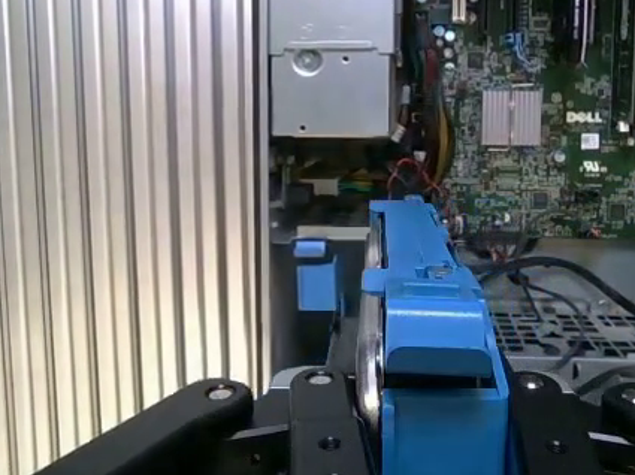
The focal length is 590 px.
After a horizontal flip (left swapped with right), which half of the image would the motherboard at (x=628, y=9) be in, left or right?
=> left
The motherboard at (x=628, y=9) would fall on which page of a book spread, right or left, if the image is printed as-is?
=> right
